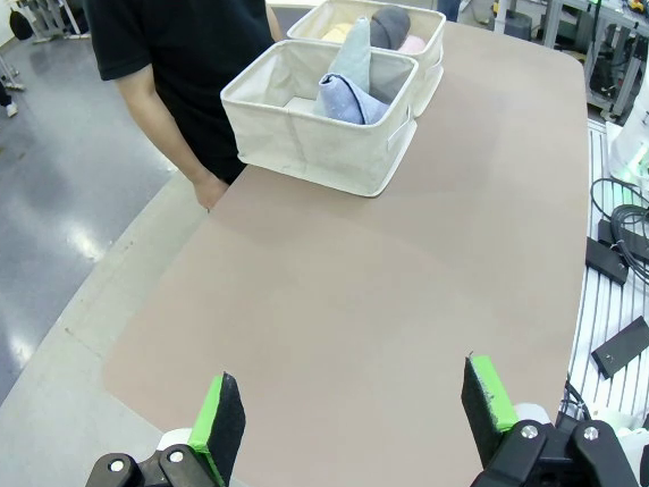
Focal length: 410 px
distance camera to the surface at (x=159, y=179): 80 in
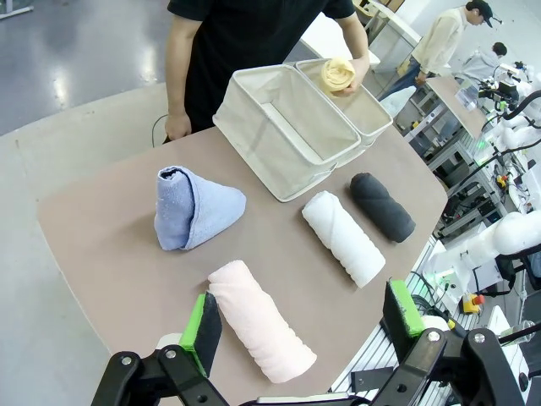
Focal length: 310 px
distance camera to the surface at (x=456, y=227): 92 in
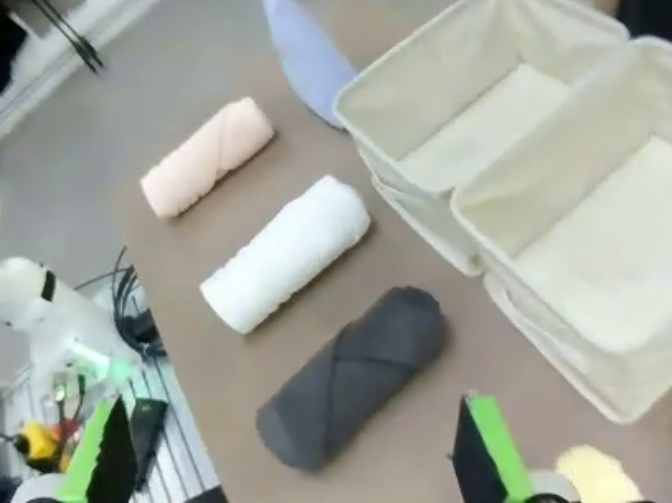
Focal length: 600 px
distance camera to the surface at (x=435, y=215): 24 in
